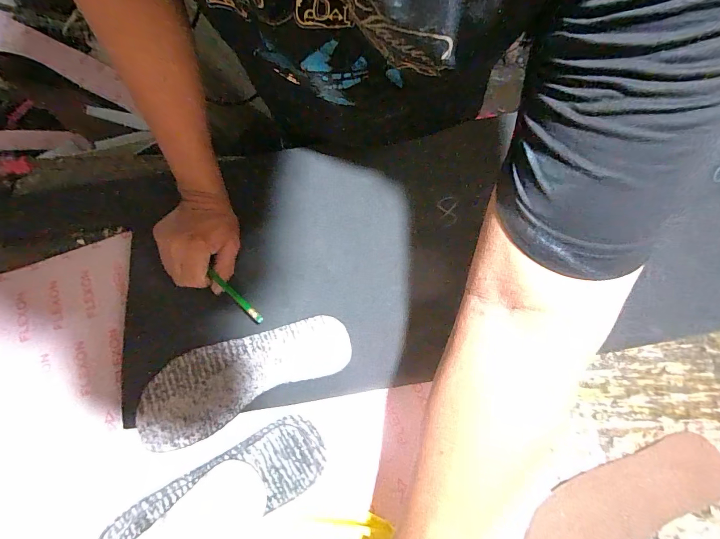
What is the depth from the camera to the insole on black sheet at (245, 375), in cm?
39.2
